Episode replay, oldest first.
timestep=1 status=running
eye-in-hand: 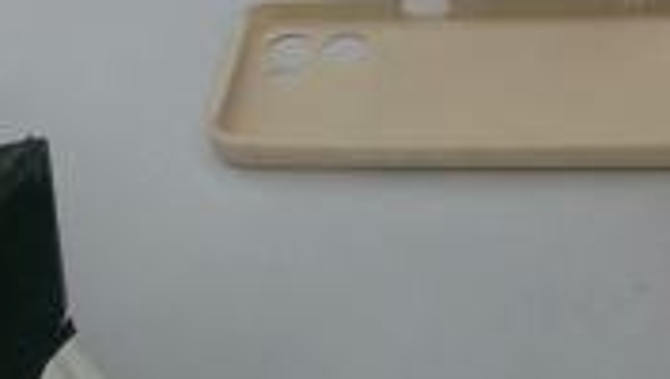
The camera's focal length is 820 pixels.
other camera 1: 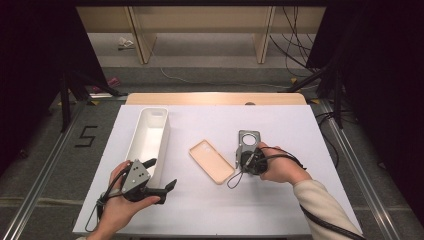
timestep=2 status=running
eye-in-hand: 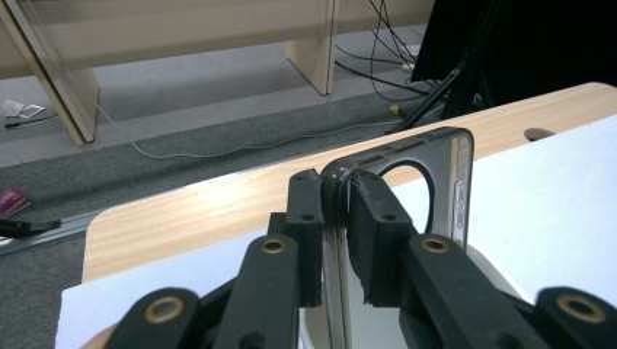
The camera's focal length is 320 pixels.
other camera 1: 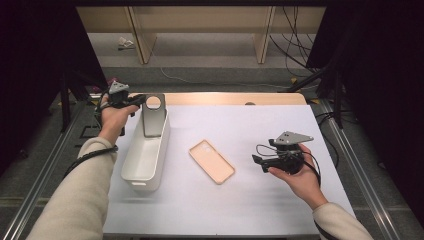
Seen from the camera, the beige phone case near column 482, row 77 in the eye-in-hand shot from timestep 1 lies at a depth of 288 millimeters.
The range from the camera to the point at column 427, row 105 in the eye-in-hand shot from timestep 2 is 1432 millimeters.
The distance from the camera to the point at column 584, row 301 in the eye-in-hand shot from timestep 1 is 222 millimeters.
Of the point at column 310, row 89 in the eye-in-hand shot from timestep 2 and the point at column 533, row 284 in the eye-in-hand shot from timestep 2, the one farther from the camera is the point at column 310, row 89 in the eye-in-hand shot from timestep 2.
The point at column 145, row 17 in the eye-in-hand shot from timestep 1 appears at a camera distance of 338 millimeters.
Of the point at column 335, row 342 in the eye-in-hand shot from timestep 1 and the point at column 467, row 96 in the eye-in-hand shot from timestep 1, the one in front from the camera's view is the point at column 335, row 342 in the eye-in-hand shot from timestep 1.
